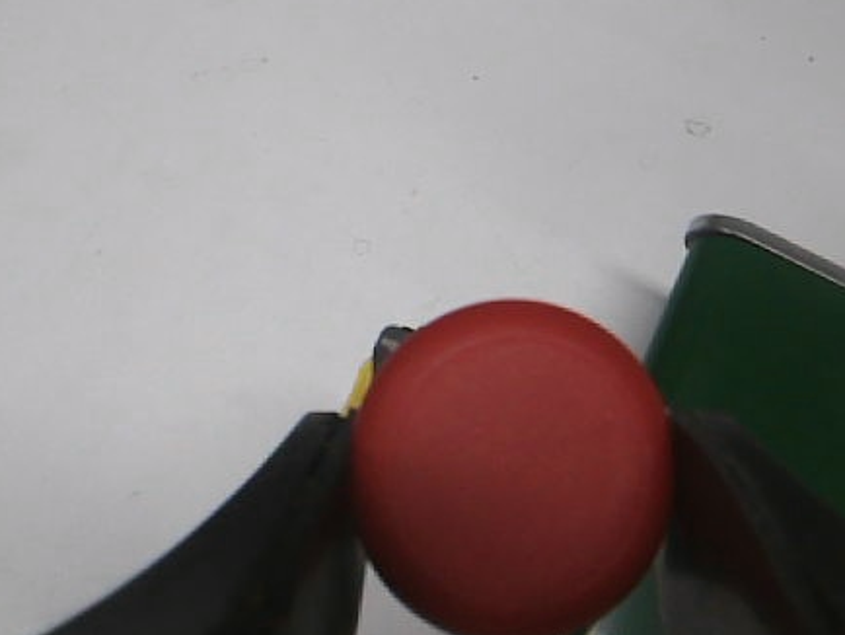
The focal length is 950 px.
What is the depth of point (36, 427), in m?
0.270
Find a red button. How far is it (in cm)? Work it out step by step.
Location: (513, 470)
Edge pixels: (353, 471), (672, 471)
Span in pixels = 672 - 353 = 319 px
Actual span: about 3.7 cm
Distance from the camera = focal length * actual span / span in pixels = 950 * 3.7 / 319 = 11.0 cm
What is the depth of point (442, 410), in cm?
10.9
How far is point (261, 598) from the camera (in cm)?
7.8
